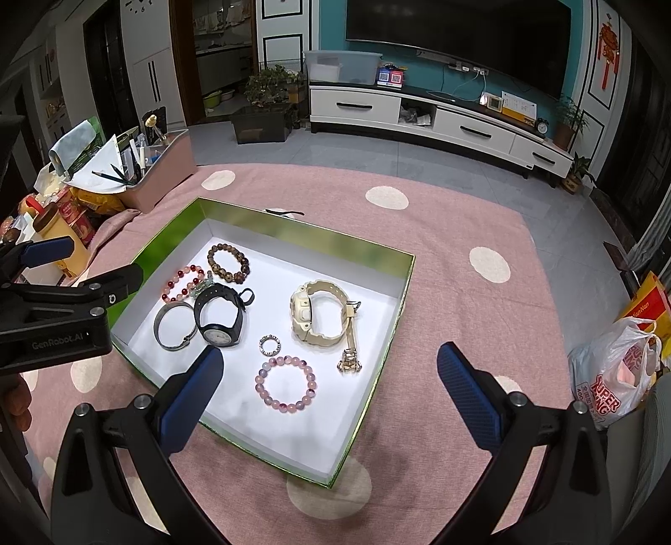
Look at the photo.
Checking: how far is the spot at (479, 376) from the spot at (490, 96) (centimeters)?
210.1 cm
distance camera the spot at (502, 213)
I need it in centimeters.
40.7 cm
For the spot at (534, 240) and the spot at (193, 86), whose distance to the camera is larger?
The spot at (193, 86)
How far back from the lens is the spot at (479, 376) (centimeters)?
7.4 cm
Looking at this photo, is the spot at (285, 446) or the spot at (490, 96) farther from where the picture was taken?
The spot at (490, 96)
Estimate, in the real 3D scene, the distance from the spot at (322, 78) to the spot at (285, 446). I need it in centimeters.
182.6 cm
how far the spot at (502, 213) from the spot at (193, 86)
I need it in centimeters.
286.7 cm
